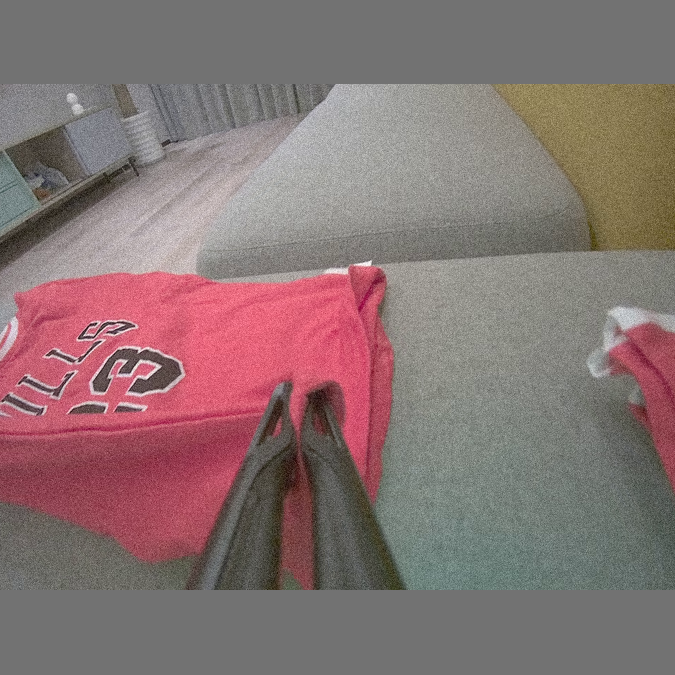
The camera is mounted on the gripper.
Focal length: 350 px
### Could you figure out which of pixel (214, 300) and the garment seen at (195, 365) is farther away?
pixel (214, 300)

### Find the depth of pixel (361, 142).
about 0.66 m

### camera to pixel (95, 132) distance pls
about 2.19 m

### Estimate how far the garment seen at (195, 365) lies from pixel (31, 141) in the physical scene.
about 2.89 m

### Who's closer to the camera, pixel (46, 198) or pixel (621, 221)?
pixel (621, 221)

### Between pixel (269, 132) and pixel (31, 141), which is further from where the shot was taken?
pixel (269, 132)

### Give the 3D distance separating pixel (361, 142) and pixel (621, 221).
about 0.42 m

